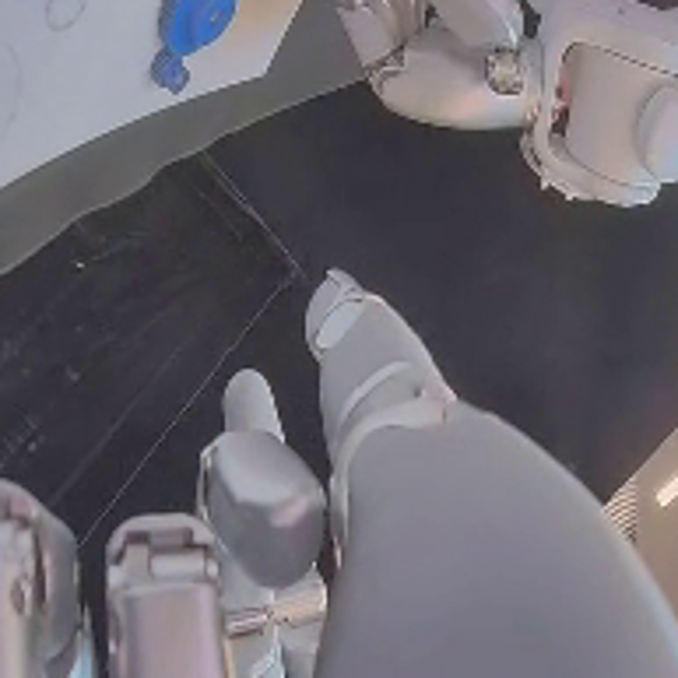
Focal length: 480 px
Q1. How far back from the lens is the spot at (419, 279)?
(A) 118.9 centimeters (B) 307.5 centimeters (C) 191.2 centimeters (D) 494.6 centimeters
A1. (A) 118.9 centimeters

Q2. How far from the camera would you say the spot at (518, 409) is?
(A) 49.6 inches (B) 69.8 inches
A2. (A) 49.6 inches

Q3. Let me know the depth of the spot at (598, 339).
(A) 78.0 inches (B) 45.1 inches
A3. (B) 45.1 inches

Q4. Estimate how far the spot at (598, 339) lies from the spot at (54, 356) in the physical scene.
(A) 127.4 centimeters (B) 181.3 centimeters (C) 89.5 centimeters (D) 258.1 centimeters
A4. (A) 127.4 centimeters

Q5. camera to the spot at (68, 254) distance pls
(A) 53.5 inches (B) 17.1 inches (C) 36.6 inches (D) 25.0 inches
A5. (C) 36.6 inches

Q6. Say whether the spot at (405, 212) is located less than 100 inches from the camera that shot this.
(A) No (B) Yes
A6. (B) Yes

